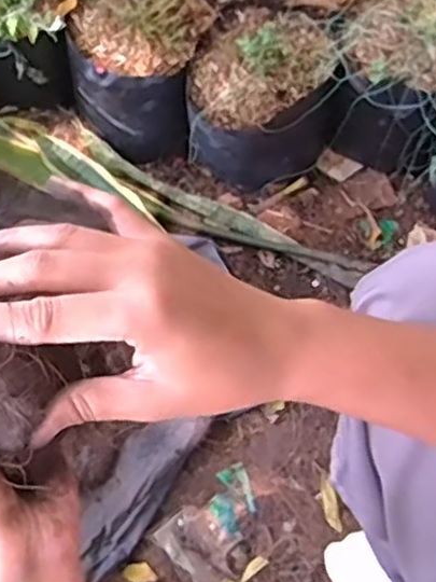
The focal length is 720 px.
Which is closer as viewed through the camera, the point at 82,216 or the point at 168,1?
the point at 168,1

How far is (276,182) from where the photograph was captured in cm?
83.3

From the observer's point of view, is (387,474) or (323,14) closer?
(387,474)

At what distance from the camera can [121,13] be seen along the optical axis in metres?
0.734

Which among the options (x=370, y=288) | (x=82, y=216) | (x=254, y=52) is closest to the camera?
(x=370, y=288)

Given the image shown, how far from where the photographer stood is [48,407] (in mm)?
296

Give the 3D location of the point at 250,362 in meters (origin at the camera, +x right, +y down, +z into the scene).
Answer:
(0.012, 0.029, 0.302)

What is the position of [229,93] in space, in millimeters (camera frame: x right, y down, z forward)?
(11, -200, 721)

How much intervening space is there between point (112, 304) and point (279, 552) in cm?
50.9

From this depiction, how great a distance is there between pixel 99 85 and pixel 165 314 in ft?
1.728

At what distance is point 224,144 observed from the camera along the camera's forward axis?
74.6 cm

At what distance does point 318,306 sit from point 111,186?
1.728 feet

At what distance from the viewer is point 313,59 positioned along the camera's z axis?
0.733 m

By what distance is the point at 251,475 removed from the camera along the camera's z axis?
29.33 inches

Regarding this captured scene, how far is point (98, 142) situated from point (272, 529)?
1.523 feet

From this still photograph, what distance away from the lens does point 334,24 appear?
737 millimetres

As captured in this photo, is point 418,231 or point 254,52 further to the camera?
point 418,231

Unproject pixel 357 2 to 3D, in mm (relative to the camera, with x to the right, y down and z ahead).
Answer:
(141, -293, 733)

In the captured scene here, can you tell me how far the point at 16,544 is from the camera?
0.939 feet

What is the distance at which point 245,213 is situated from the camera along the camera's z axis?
33.00 inches

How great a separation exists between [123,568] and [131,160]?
1.457 ft

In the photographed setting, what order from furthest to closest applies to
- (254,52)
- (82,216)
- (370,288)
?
(82,216) > (254,52) > (370,288)

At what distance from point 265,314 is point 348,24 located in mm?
514
